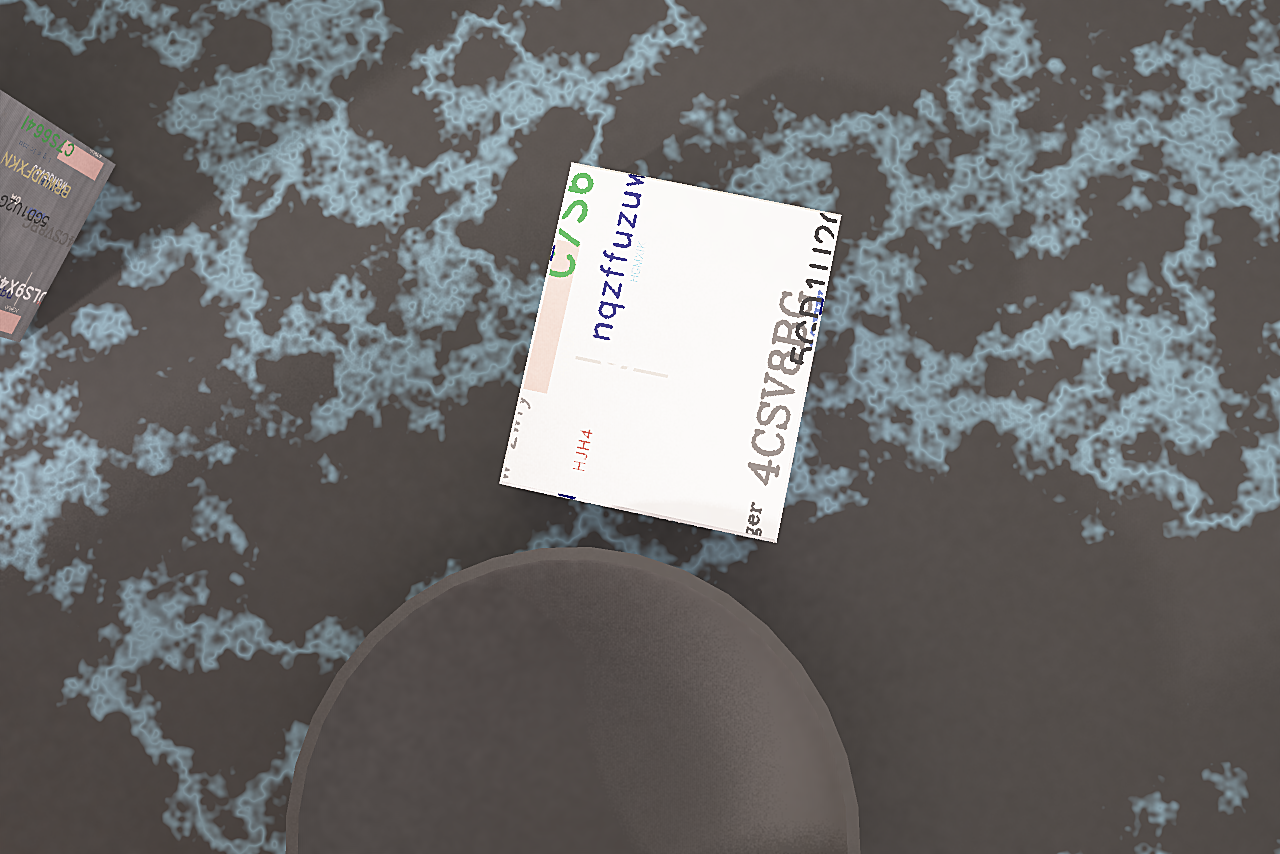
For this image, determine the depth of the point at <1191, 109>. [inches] ~11.2 in
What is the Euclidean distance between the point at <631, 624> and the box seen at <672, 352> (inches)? ~2.9 in
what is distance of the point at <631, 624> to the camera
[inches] ~10.4 in
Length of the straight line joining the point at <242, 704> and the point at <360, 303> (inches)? ~4.7 in
